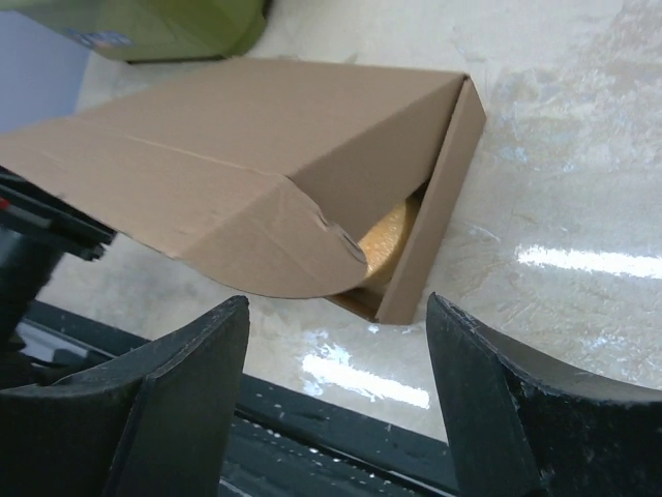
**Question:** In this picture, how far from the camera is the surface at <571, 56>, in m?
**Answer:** Estimated at 0.31 meters.

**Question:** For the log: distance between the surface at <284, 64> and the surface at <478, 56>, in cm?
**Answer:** About 16 centimeters apart.

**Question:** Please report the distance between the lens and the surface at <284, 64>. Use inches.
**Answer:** I'd estimate 14 inches.

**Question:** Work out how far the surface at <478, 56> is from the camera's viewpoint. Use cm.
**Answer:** It's roughly 34 centimeters from the lens.

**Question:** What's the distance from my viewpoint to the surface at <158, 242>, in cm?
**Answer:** It's 14 centimeters away.

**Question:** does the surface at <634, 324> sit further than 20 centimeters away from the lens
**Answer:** yes

